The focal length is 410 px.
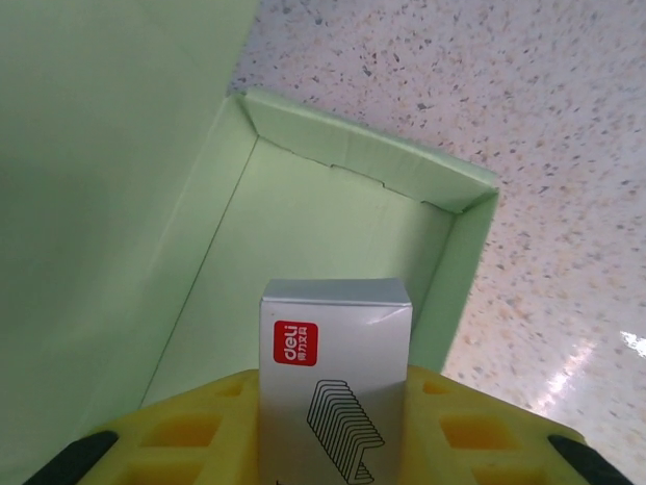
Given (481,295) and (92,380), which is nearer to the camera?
(92,380)

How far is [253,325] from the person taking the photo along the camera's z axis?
0.589 ft

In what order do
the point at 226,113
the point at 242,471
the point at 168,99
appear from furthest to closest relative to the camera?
the point at 226,113 → the point at 168,99 → the point at 242,471

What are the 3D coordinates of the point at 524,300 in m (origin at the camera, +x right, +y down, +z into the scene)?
(0.090, 0.026, 0.178)

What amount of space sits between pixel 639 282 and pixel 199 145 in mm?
197

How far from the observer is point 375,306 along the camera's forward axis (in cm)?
7.8

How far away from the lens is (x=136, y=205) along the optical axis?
0.423 feet

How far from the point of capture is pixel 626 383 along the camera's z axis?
17.2cm

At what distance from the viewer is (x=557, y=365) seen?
17.4 cm

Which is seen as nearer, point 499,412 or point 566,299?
point 499,412

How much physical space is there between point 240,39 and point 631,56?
188mm

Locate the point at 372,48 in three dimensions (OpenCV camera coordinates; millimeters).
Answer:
(25, -96, 199)

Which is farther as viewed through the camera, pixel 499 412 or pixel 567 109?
pixel 567 109

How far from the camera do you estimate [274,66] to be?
199mm

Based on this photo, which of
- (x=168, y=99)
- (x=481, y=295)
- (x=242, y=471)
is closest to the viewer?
(x=242, y=471)

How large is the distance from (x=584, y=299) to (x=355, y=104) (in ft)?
0.449

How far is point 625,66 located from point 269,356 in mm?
223

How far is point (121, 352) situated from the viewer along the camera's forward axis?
0.492 ft

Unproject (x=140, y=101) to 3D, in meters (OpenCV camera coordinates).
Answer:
(-0.052, -0.040, 0.115)

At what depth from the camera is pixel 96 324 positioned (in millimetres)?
131

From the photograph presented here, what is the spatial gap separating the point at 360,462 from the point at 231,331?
0.110m

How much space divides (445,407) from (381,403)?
0.013m

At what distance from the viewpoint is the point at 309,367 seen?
79 mm
